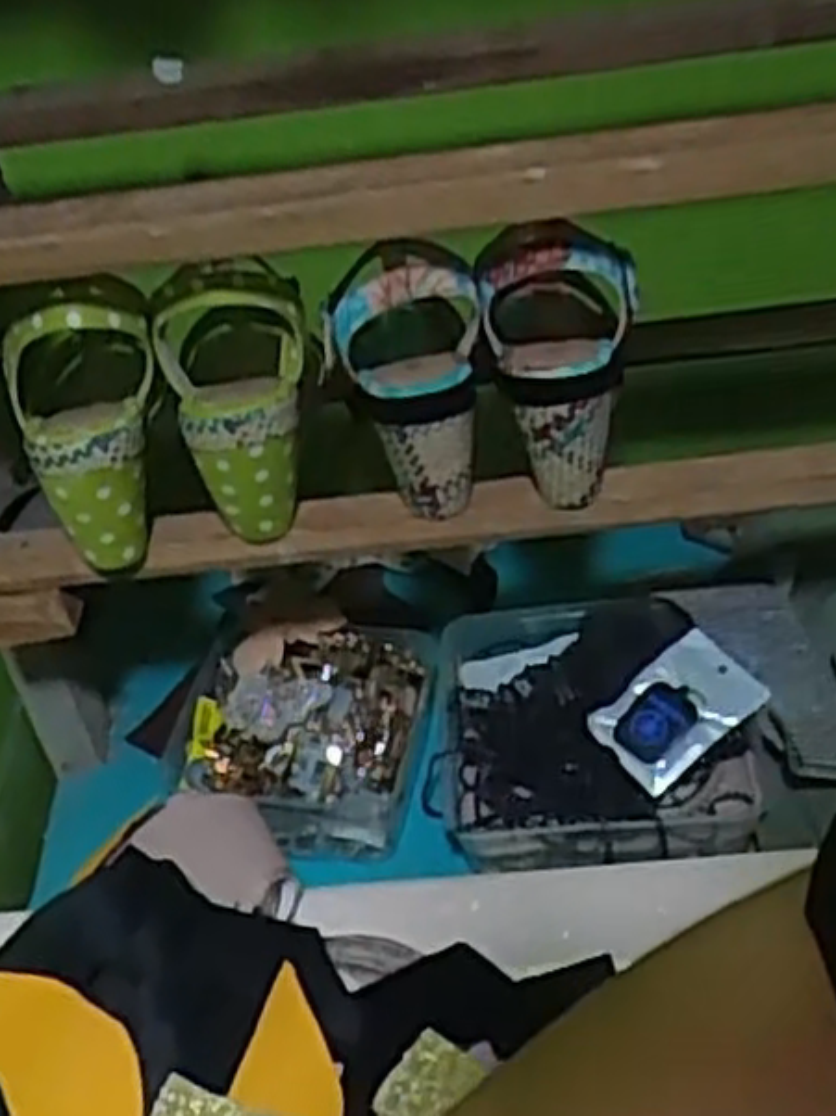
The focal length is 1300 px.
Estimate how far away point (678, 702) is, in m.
0.81
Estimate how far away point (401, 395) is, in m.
0.64
